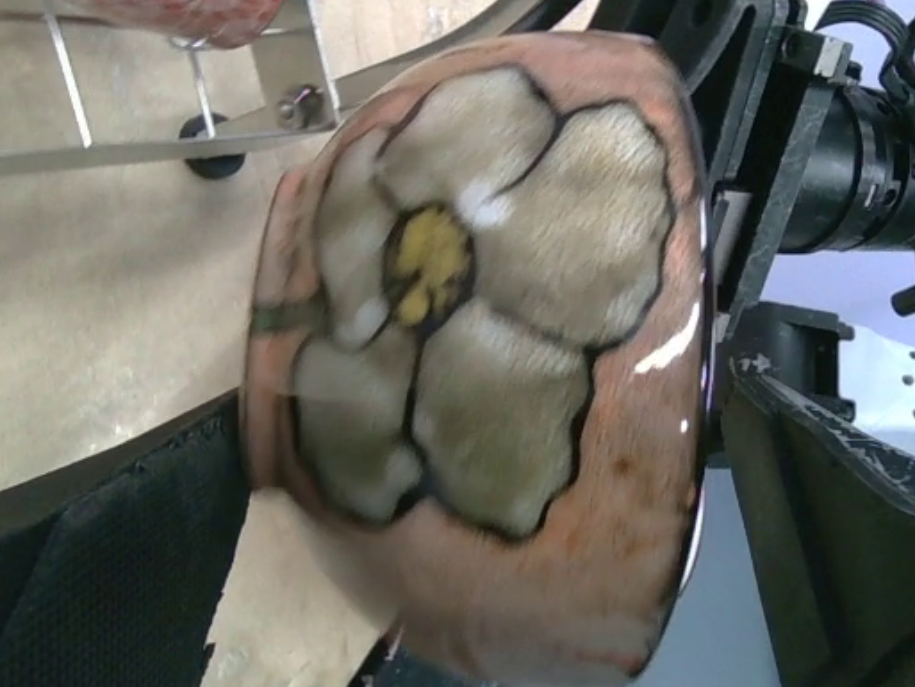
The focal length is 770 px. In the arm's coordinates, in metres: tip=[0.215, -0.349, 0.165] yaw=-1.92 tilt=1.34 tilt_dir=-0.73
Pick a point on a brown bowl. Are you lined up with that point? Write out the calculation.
Brown bowl: at (477, 384)
Where the gripper would land if lowered vertically: (78, 429)
Error right in the picture ≈ -0.039 m (as if seen from straight overhead; perspective puts the point's pixel right of the landing spot)
Error up in the picture ≈ -0.004 m
Picture right, in the arm's axes = (cos(yaw), sin(yaw)) = (cos(-1.92), sin(-1.92)) = (-0.342, -0.940)
Picture up, in the arm's axes = (-sin(yaw), cos(yaw)) = (0.940, -0.342)
Move = error right × picture right + error up × picture up = -0.039 × (-0.342, -0.940) + (-0.004) × (0.940, -0.342) = (0.010, 0.038) m
Target = tip + move = (0.215, -0.349) + (0.010, 0.038) = (0.225, -0.311) m
Distance to move = √(0.010² + 0.038²) = 0.039 m
Lined up (within 0.02 m)? 0.039 ≥ 0.02, so no
